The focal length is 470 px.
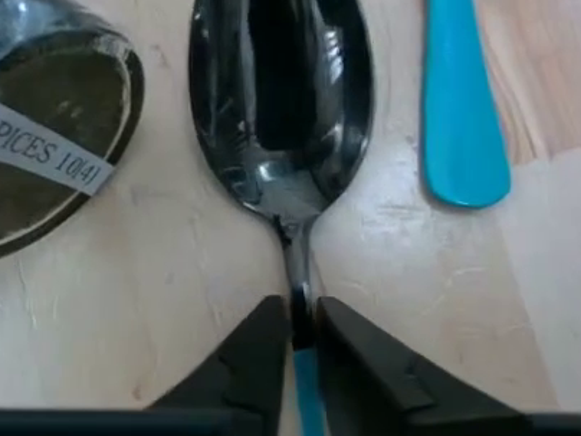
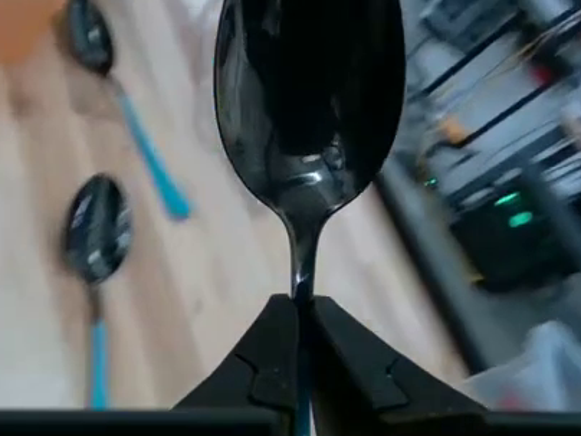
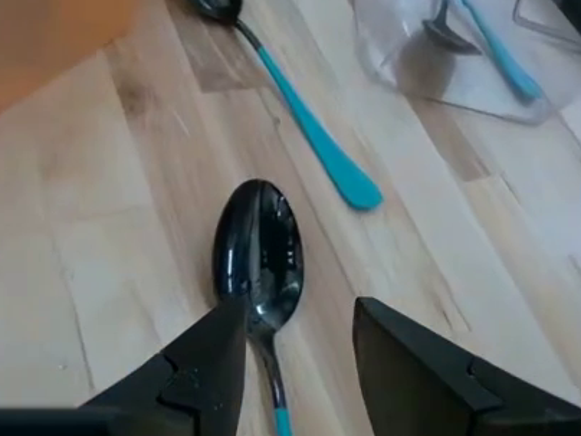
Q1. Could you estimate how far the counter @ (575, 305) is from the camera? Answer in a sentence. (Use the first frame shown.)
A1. The counter @ (575, 305) sits about 10.4 cm away.

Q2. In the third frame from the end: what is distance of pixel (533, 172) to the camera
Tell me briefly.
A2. Somewhere near 10.7 cm.

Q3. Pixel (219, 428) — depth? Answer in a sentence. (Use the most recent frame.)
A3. It's roughly 7.1 cm from the lens.

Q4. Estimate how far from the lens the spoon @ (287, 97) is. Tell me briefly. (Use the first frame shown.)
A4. Close to 10.2 cm.

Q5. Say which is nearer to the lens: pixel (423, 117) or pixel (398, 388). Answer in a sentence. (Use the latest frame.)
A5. Pixel (398, 388) is the nearer one.

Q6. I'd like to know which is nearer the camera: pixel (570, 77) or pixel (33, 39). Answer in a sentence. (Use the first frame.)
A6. Pixel (33, 39) is in front.

